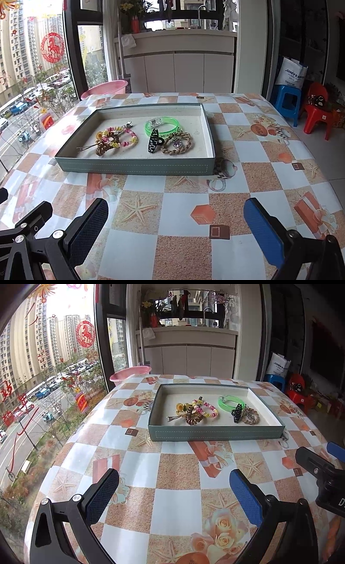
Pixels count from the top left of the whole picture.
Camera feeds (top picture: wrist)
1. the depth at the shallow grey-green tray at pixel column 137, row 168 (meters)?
0.243 m
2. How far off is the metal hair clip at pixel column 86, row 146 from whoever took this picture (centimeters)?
30.5 cm
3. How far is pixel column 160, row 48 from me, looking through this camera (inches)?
53.6 in
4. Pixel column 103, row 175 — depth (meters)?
0.256 m
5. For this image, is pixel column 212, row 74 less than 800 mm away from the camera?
nope
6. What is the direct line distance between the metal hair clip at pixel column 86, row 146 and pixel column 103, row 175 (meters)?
0.091 m
